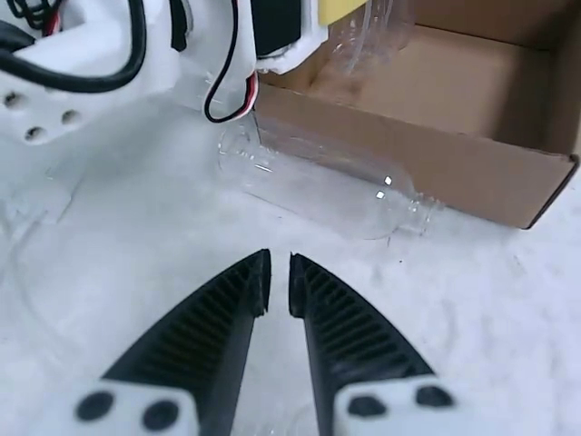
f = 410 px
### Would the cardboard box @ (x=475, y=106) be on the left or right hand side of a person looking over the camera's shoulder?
right

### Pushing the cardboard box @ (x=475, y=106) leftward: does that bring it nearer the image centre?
yes

